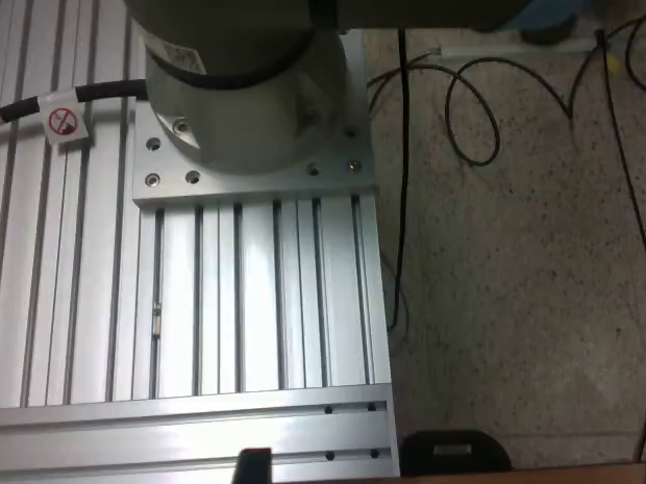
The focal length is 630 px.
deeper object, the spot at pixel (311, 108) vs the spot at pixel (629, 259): the spot at pixel (629, 259)
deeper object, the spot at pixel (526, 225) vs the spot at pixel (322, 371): the spot at pixel (526, 225)
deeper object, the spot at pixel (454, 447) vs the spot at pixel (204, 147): the spot at pixel (454, 447)
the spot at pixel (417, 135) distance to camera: 1.38 m
